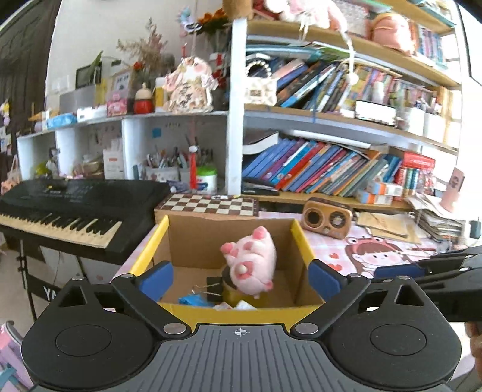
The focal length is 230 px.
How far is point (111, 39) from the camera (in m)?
0.731
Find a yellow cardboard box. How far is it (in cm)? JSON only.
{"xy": [298, 241], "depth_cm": 35.7}
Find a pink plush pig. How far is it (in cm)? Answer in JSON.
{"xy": [255, 265], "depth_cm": 30.5}
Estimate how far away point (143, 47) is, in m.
0.610
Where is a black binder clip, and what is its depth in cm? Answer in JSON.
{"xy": [212, 289], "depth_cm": 34.0}
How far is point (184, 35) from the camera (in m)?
0.658
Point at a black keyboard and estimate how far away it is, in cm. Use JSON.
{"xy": [69, 211], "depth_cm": 56.6}
